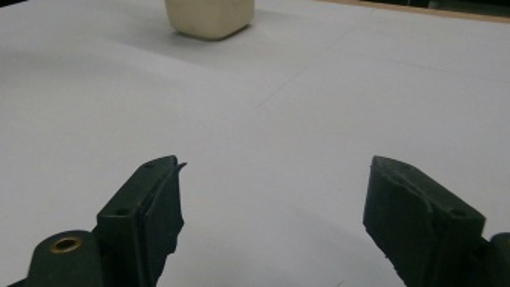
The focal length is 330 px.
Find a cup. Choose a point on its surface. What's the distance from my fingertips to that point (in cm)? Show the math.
Where the fingertips would meet: pixel (272, 196), depth ≈ 11.2 cm
Cup: pixel (208, 12), depth ≈ 32.7 cm
Ahead = object depth - fingertip depth = 32.7 - 11.2 = 21.5 cm
Right of the fingertips ≈ -4.6 cm
Down from the fingertips ≈ -16.7 cm
Total distance = √(ahead² + right² + down²) = √(21.5² + (-4.6)² + (-16.7)²) = 27.6 cm
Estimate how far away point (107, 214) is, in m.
0.071
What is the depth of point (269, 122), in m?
0.232
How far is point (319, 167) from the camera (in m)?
0.194
